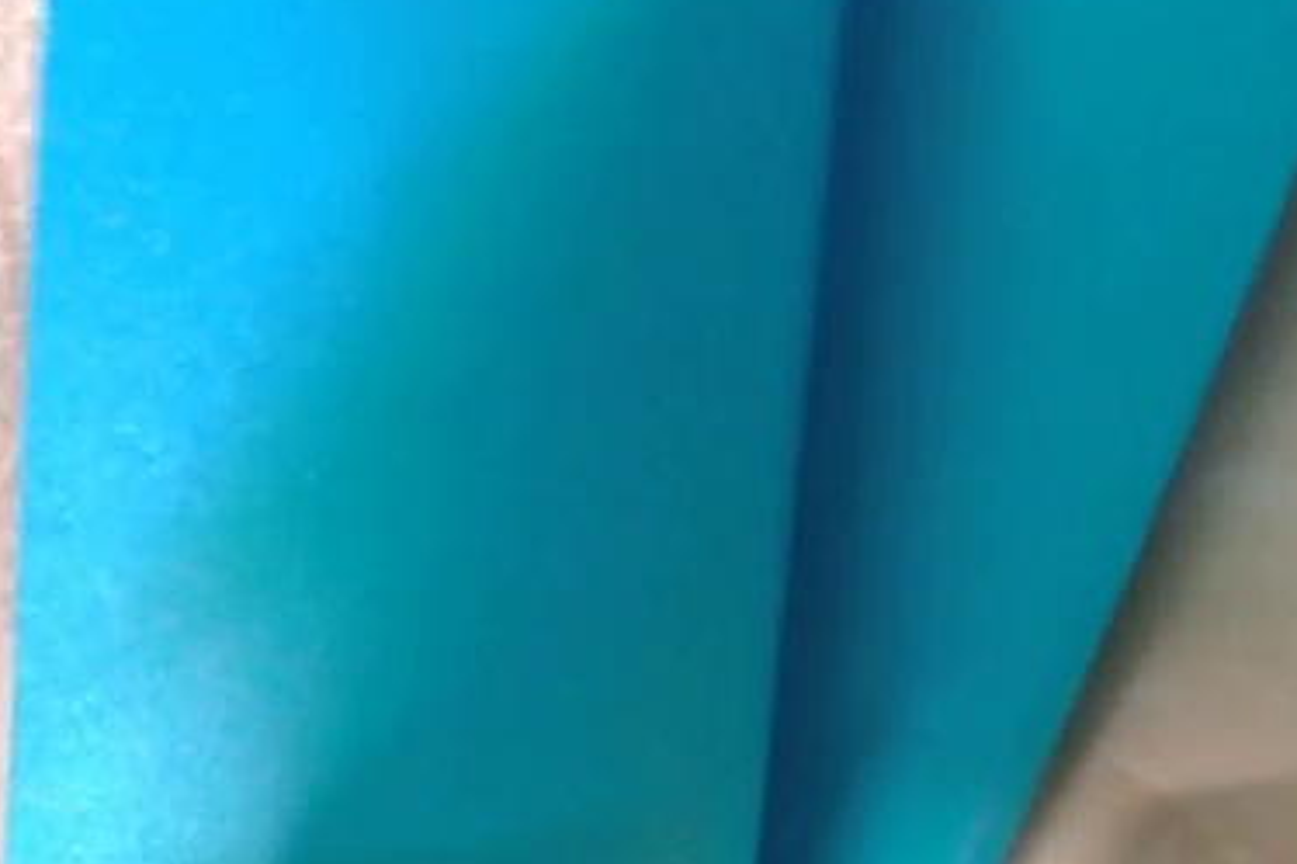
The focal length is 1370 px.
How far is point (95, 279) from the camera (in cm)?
8.4
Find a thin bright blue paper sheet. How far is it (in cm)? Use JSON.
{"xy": [445, 1], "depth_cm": 7.9}
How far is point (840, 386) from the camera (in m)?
0.101
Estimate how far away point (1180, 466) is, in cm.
8.9
